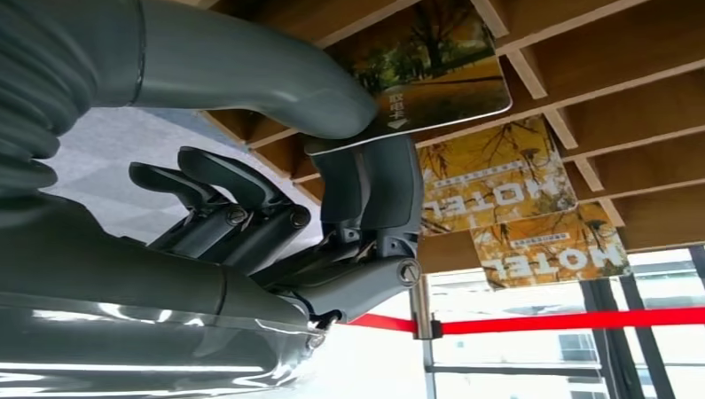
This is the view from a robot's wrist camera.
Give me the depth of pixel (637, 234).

0.158 m

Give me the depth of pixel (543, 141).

0.135 m

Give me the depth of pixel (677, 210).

0.154 m

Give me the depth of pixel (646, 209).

0.159 m

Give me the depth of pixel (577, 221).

0.163 m

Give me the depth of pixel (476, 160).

0.147 m

